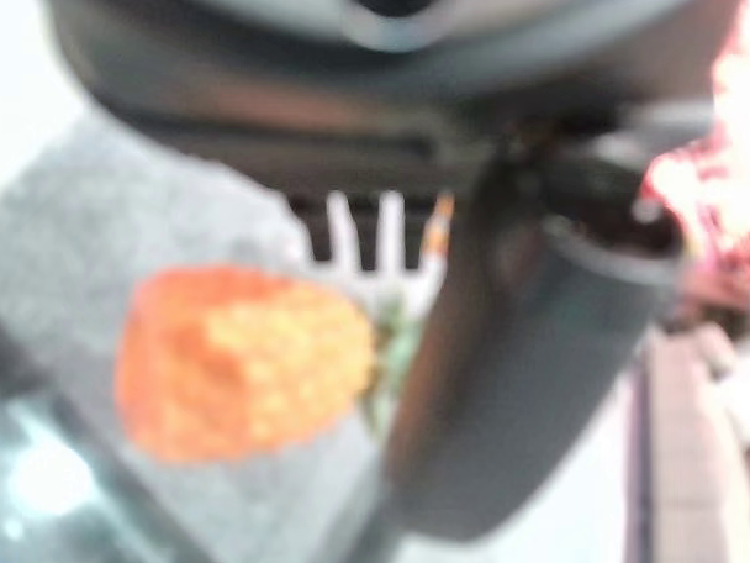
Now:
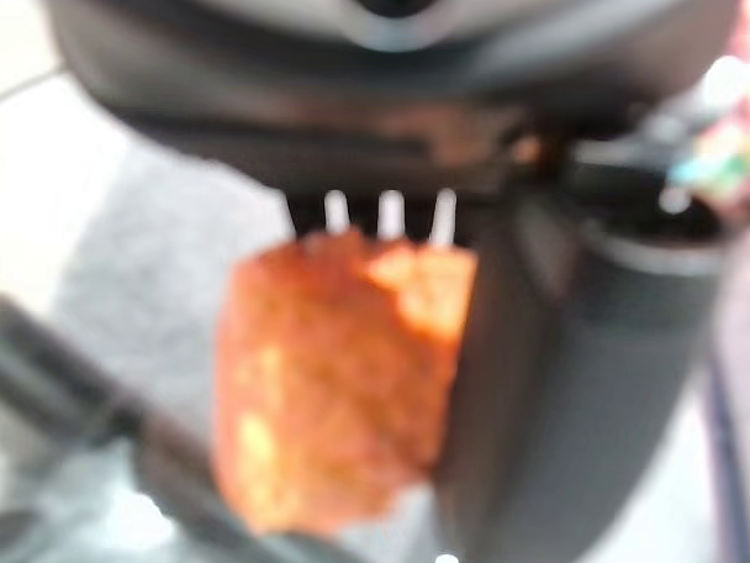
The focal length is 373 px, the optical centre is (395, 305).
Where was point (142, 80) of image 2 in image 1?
on the gripper
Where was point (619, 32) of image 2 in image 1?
on the gripper
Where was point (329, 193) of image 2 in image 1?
on the gripper
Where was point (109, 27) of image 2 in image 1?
on the gripper
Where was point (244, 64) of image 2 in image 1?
on the gripper
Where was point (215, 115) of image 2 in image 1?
on the gripper
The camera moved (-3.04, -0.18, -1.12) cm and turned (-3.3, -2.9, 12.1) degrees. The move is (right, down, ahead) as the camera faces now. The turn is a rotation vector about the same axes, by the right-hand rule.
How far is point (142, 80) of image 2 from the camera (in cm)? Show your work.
Match in image 1: it moves with the camera, so can't triangulate
Depth by eye ~ 4.4 cm
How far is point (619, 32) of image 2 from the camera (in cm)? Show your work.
Match in image 1: it moves with the camera, so can't triangulate
Depth by eye ~ 4.0 cm
